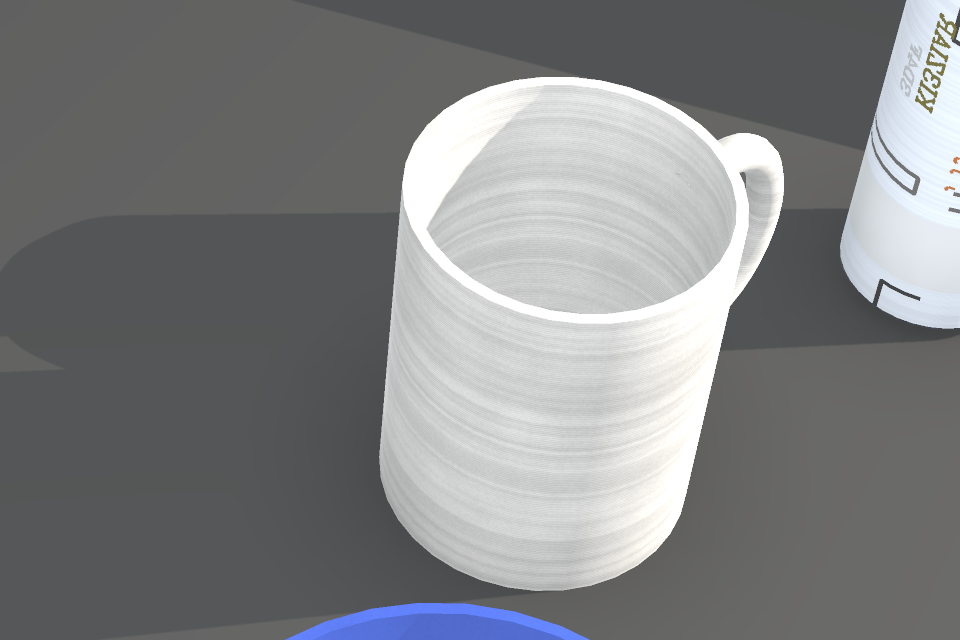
What's the camera depth reading for the mug at 545,395? Answer in metres.
Relative to the camera, the mug at 545,395 sits at a depth of 0.584m.
Quick one: depth of the surface at 945,308? Answer in metres.
The depth at the surface at 945,308 is 0.701m.
How far back from the lens is the surface at 334,631? Answer in metres.
Looking through the camera, the surface at 334,631 is about 0.574m away.
Can you measure the surface at 613,119 to the mug at 545,395? Answer in metres.
Measured in 3D, the distance from the surface at 613,119 to the mug at 545,395 is 0.081m.
Report the depth value at the surface at 242,450. Answer in metres.
In camera coordinates, the surface at 242,450 has a depth of 0.663m.
Compute the depth of the surface at 507,437 in camera coordinates. Answer in metres.
In camera coordinates, the surface at 507,437 has a depth of 0.598m.
What depth would a depth sensor at the camera report for the surface at 757,188? Answer in metres.
Relative to the camera, the surface at 757,188 sits at a depth of 0.649m.
